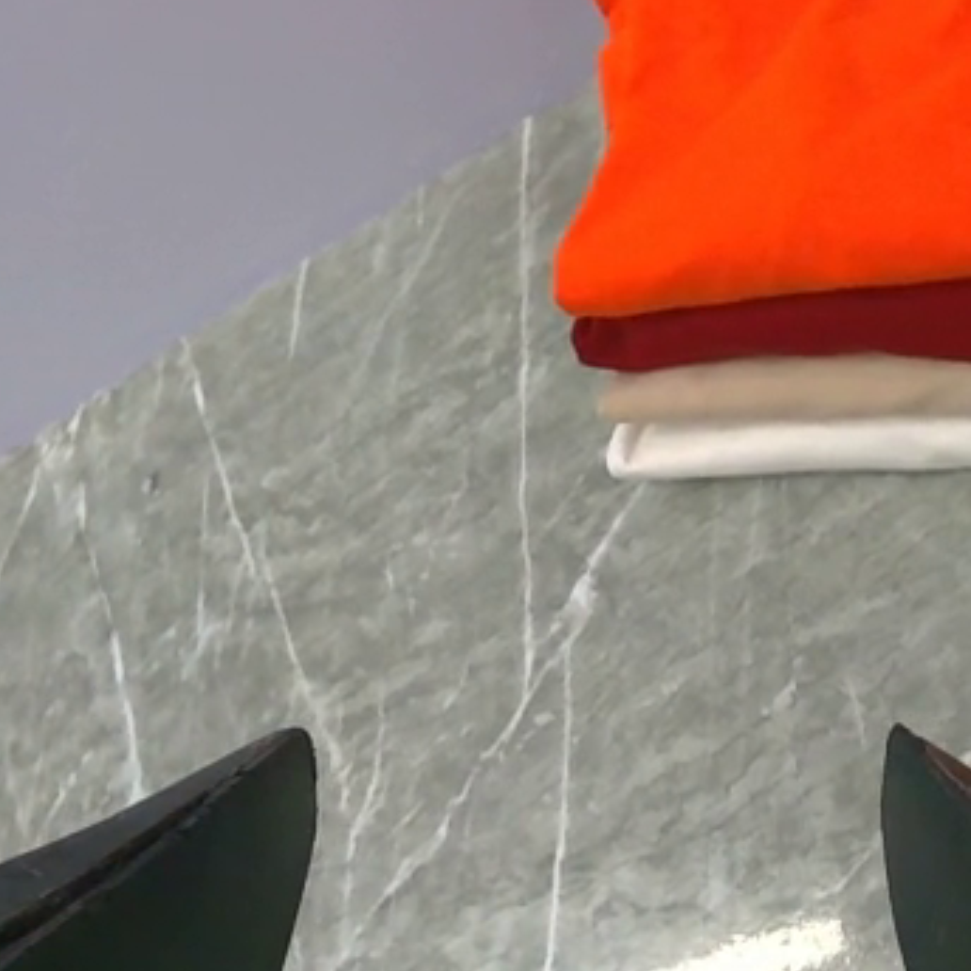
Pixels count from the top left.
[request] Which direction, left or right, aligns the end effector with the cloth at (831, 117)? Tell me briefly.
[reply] Easy: right.
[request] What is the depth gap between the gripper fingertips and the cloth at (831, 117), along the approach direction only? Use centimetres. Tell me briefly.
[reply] 27.0 cm in the pointing direction.
